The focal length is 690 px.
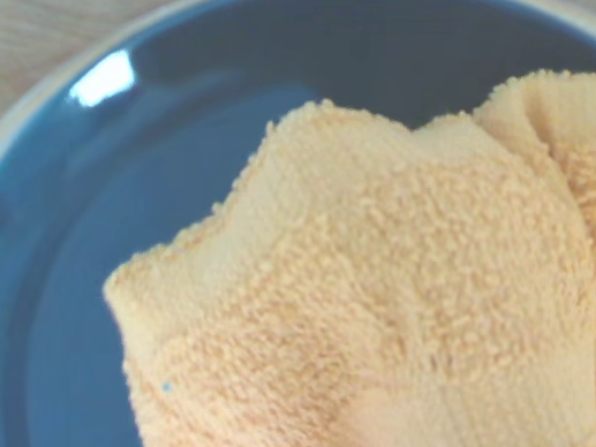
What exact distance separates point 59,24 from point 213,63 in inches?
1.80

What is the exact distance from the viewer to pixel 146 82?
0.185m

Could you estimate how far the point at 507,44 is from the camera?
17.6 centimetres

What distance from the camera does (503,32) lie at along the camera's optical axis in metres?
0.175

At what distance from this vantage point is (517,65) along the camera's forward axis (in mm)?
177

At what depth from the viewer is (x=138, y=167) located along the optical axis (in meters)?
0.192

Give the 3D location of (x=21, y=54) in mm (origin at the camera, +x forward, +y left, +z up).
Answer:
(197, 76, 46)

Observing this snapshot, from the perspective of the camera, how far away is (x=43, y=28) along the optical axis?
0.196 meters

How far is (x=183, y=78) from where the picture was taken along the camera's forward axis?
186 mm

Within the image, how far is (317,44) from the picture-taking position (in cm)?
18.4

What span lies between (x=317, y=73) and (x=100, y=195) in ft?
0.223

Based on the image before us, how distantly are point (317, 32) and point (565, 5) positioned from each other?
64 millimetres

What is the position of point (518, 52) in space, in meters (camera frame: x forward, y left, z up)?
(0.176, -0.056, 0.043)

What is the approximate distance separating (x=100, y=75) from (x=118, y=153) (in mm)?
21

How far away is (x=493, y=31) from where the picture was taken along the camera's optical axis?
6.91 inches

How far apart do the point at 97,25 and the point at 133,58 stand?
20 millimetres

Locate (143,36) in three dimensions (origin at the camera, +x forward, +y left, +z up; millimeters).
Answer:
(181, 39, 48)

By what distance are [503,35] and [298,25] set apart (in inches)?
2.06
